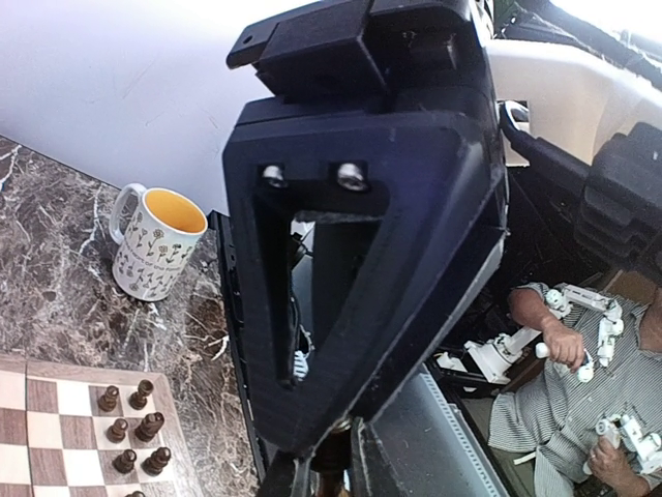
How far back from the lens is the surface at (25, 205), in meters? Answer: 0.365 meters, roughly.
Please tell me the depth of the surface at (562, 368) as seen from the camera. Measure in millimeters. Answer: Its depth is about 789 millimeters.
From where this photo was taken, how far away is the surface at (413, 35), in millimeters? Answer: Close to 64 millimeters.
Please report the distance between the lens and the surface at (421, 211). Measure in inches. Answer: Depth: 2.5 inches.
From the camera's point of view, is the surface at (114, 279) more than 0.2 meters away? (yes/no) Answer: yes
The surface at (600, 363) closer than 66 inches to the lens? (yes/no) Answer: yes
